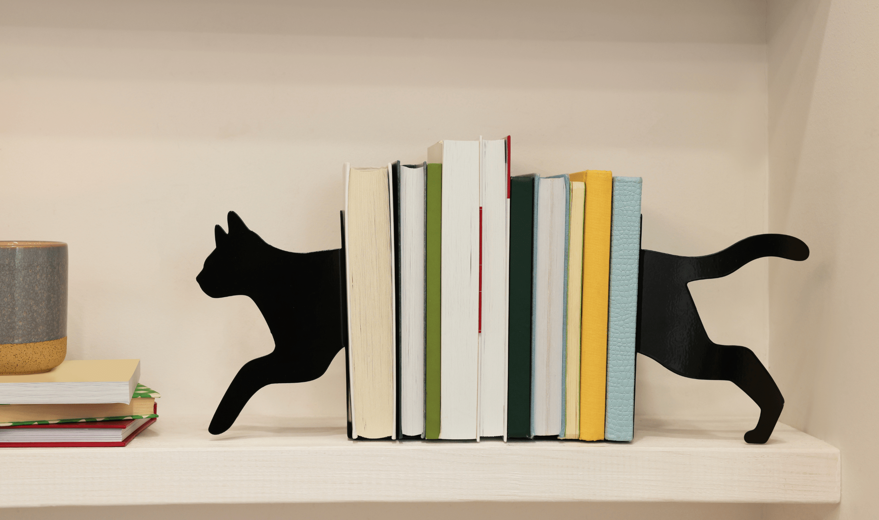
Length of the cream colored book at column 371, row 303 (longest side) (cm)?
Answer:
It's 20.3 cm long.
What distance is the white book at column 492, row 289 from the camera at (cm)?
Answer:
Somewhere near 53.4 cm.
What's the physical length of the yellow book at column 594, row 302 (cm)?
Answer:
close to 20.6 cm
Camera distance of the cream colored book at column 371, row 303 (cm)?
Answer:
I'd estimate 53.1 cm.
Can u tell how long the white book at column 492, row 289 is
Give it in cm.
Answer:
22.4 cm, roughly.
